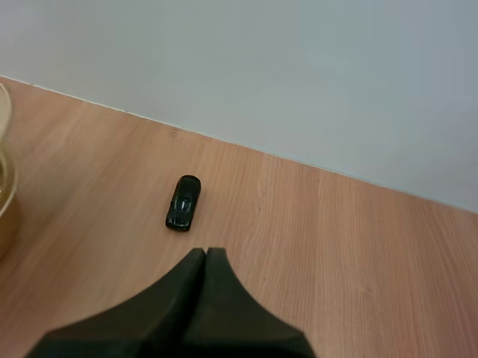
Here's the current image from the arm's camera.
Prompt: To pick up the small black car at pixel (181, 208), how wide is it across, in inches? Round it.
Response: 1 inch

Prompt: Estimate the camera's range to the small black car at pixel (181, 208).
A: 12 inches
B: 6 inches
C: 24 inches
Response: A

